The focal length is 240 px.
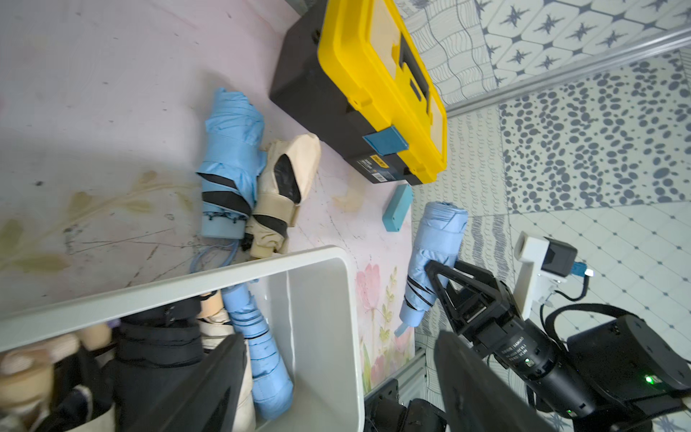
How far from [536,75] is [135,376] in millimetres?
976

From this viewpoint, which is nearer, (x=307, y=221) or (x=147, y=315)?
(x=147, y=315)

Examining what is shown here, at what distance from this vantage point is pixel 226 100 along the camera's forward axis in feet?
0.952

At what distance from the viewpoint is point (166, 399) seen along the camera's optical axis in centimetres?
6.5

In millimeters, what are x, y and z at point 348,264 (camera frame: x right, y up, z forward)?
(9, -59, 284)

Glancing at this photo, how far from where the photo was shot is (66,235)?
0.701 feet

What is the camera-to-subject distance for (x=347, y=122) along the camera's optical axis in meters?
0.399

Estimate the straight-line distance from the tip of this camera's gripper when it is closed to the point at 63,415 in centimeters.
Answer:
17.2

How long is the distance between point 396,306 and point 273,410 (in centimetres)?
44.9

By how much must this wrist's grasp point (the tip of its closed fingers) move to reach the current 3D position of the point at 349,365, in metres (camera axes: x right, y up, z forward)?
(0.010, -0.120, 0.187)

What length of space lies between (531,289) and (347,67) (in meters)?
0.317

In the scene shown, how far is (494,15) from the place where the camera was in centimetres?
50.6

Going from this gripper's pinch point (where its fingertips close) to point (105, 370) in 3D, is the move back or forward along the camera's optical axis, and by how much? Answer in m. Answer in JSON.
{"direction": "forward", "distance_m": 0.077}

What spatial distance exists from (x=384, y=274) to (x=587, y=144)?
1.944 ft

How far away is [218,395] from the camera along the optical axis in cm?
7.8

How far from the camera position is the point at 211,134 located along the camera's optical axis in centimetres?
28.3

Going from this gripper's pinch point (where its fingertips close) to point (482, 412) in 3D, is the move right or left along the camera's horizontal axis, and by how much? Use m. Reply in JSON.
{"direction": "right", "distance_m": 0.040}

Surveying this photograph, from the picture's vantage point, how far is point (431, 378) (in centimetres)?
77.3

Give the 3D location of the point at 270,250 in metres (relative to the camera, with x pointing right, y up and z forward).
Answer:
(-0.090, -0.049, 0.312)

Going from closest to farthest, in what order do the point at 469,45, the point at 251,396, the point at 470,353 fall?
1. the point at 470,353
2. the point at 251,396
3. the point at 469,45

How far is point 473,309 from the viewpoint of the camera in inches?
11.02

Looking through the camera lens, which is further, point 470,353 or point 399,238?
point 399,238

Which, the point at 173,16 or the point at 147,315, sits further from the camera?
the point at 173,16

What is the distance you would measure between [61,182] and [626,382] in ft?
1.773

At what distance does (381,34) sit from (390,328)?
60.1cm

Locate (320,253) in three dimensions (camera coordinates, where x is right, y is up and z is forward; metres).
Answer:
(-0.021, -0.041, 0.250)

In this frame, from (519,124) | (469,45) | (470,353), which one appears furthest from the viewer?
(519,124)
